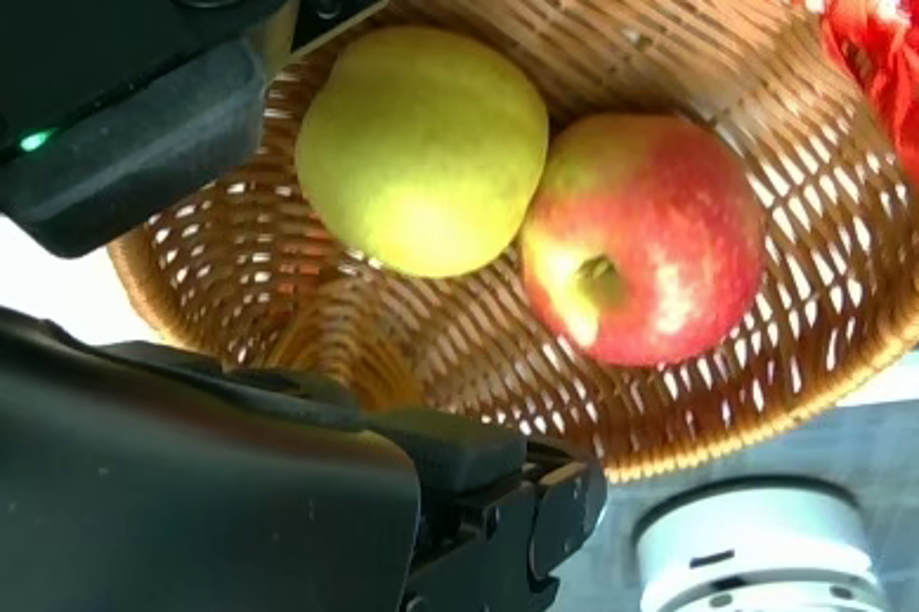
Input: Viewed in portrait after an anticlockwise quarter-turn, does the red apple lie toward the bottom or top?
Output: Top
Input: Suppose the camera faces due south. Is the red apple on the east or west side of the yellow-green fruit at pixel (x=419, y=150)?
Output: West
